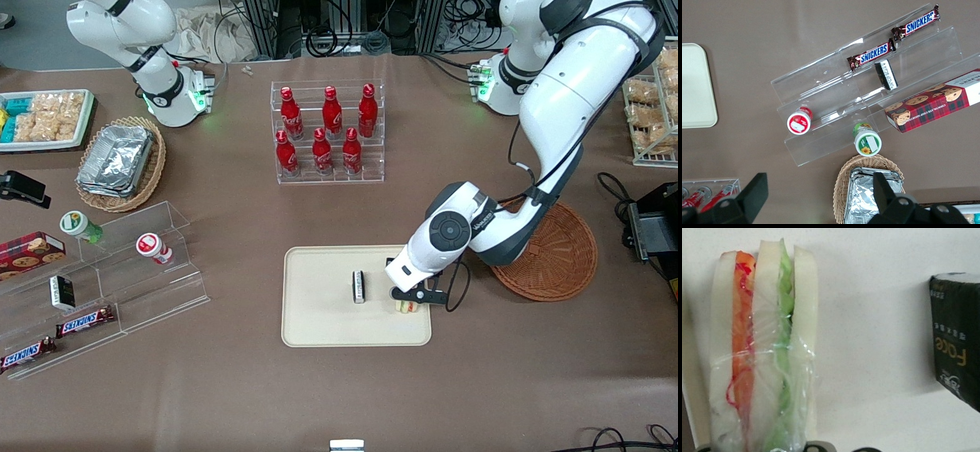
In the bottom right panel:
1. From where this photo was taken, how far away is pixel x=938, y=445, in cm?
Close to 24.4 centimeters.
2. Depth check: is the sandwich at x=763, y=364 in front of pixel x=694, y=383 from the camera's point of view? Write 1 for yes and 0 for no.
1
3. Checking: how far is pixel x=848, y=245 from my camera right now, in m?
Looks like 0.195 meters.
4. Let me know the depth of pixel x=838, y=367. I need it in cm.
It's about 21.5 centimeters away.
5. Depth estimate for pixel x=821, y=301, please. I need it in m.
0.201 meters.
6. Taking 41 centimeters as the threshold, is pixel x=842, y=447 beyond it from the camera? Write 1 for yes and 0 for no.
0
